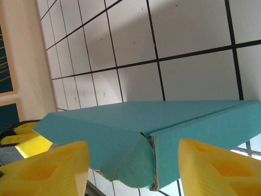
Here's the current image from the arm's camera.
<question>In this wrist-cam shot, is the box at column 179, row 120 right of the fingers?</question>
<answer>Yes.</answer>
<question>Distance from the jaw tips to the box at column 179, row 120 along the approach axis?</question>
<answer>Approximately 36 millimetres.</answer>
